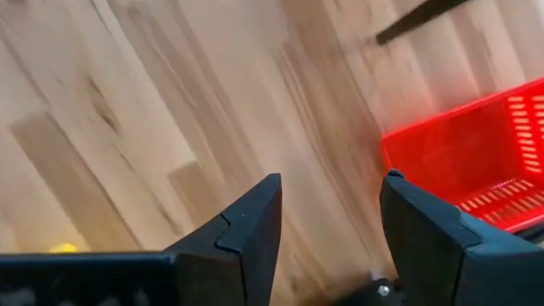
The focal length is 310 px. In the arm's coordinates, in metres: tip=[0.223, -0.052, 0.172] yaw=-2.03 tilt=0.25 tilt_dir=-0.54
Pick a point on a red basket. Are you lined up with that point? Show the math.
Red basket: at (490, 154)
Spot straight below the gripper: (310, 130)
Gap right in the image ≈ 0.179 m
Gap up in the image ≈ -0.025 m
Image right, in the arm's axes = (cos(yaw), sin(yaw)) = (cos(-2.03), sin(-2.03)) = (-0.443, -0.896)
Image up, in the arm's axes = (-sin(yaw), cos(yaw)) = (0.896, -0.443)
Move = gap right · image right + gap up · image up = 0.179 · (-0.443, -0.896) + (-0.025) · (0.896, -0.443) = (-0.102, -0.149) m
Target = tip + move = (0.223, -0.052) + (-0.102, -0.149) = (0.121, -0.201) m
Distance to move = √((-0.102)² + (-0.149)²) = 0.181 m
Lined up (within 0.02 m)? 0.181 ≥ 0.02, so no
